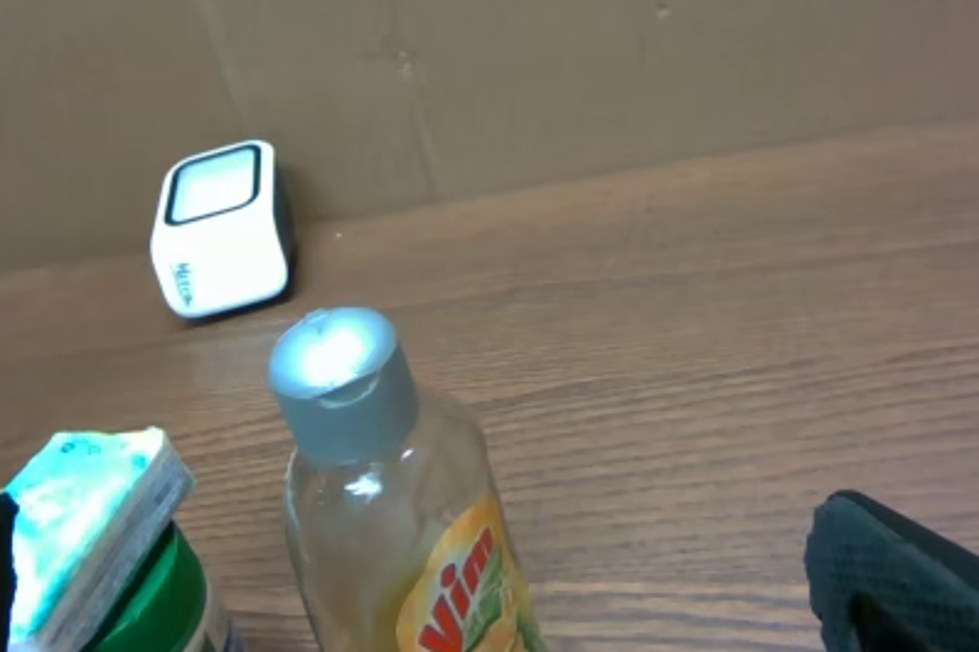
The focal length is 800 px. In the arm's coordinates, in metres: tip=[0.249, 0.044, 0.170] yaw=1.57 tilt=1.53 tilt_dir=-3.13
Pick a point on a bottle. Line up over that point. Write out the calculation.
Bottle: at (399, 542)
Going straight down, the gripper lands: below the image
Gap right in the image ~ -0.026 m
Gap up in the image ~ 0.064 m
Image right, in the arm's axes = (cos(yaw), sin(yaw)) = (cos(1.57), sin(1.57)) = (0.001, 1.000)
Image up, in the arm's axes = (-sin(yaw), cos(yaw)) = (-1.000, 0.001)
Move = gap right * image right + gap up * image up = -0.026 * (0.001, 1.000) + 0.064 * (-1.000, 0.001) = (-0.064, -0.026) m
New position = tip + move = (0.249, 0.044) + (-0.064, -0.026) = (0.185, 0.018) m
Distance to move = sqrt((-0.064)**2 + (-0.026)**2) = 0.069 m
Already lined up (within 0.02 m)? 0.069 >= 0.02, so no
